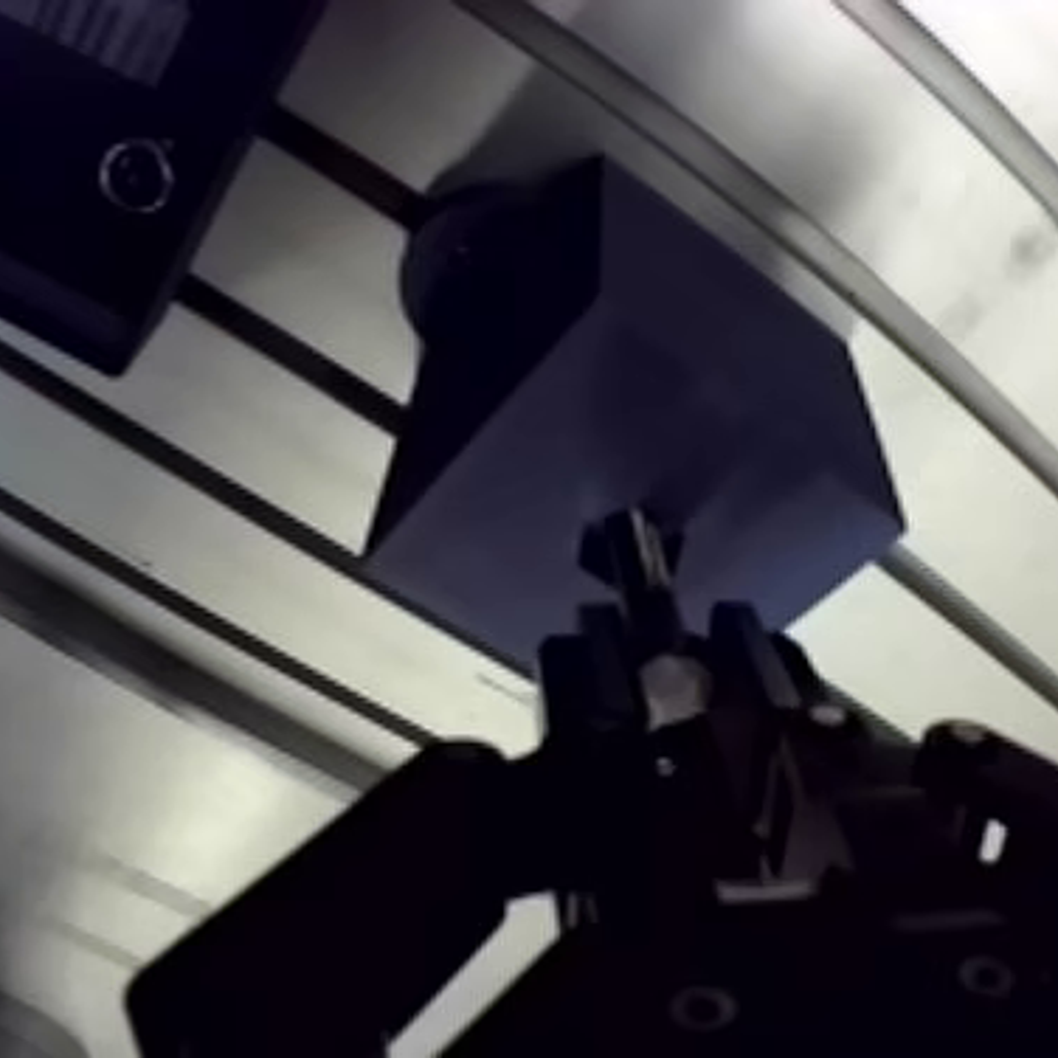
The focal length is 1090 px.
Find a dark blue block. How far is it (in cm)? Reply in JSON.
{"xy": [637, 384], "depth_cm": 17.7}
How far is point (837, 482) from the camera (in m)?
0.183
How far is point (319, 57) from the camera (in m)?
0.212
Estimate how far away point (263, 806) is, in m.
0.366
